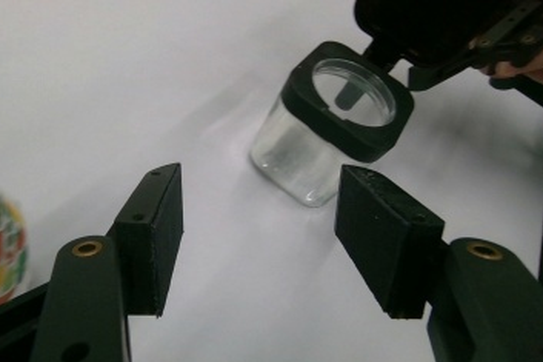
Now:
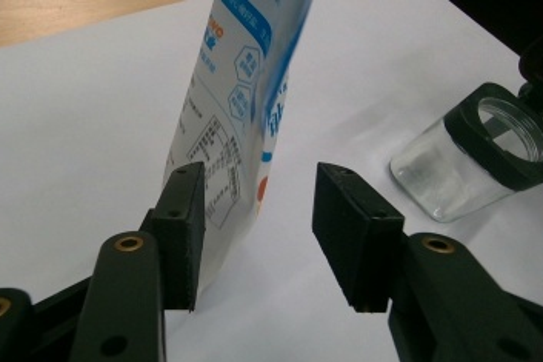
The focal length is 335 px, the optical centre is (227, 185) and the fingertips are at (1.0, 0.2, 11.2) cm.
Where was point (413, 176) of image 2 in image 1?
[278, 160]
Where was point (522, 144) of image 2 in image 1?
[374, 104]
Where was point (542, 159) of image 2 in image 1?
[391, 120]
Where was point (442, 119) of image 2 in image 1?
[280, 94]
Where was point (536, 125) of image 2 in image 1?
[382, 82]
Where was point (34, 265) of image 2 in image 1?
out of view
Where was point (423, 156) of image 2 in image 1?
[285, 136]
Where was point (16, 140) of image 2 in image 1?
out of view
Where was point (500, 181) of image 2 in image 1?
[351, 154]
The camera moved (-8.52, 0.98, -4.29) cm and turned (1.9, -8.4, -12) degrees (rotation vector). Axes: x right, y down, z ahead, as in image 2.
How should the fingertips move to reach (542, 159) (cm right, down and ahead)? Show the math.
Same point in image 1: (391, 120)
Lens distortion: small
Corrected for the turn = (391, 120) rotated by (-1.9, 8.4, 12) degrees = (466, 170)
Parallax in x = 466 - 542 = -76 px
Pixels from centre = 466 - 227 = 239 px
Depth = (focal length * move right - pixels from centre * move ahead) / parallax = (335 * (-8.52) - 239 * (-4.29)) / (-76) = (-2854.2 - (-1025.31)) / (-76) = -1828.89 / (-76) = 24.1 cm
Right of the camera ≈ 22.9 cm
Down from the camera ≈ -1.9 cm
From the fingertips = (right, down, depth) - fingertips = (22.9, -1.9, 24.1) - (1.0, 0.2, 11.2) = (21.9, -2.1, 12.9) cm
Would closing now pinch that exact spot? no
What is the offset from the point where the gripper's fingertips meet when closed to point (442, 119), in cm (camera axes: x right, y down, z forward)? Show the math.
Same point in image 1: (280, 94)
Lens distortion: small
Corrected for the turn = (280, 94) rotated by (-1.9, 8.4, 12) degrees = (348, 121)
Parallax in x = 348 - 442 = -94 px
Pixels from centre = 348 - 227 = 121 px
Depth = (focal length * move right - pixels from centre * move ahead) / parallax = (335 * (-8.52) - 121 * (-4.29)) / (-94) = (-2854.2 - (-519.09)) / (-94) = -2335.11 / (-94) = 24.8 cm
Right of the camera = (x - centre x) * depth / focal length = (442 - 227) * 24.8 / 335 = 15.9 cm
Down from the camera = (y - centre y) * depth / focal length = (119 - 185) * 24.8 / 335 = -4.9 cm
From the fingertips = (right, down, depth) - fingertips = (15.9, -4.9, 24.8) - (1.0, 0.2, 11.2) = (14.9, -5.1, 13.6) cm
Would closing now pinch that exact spot? no
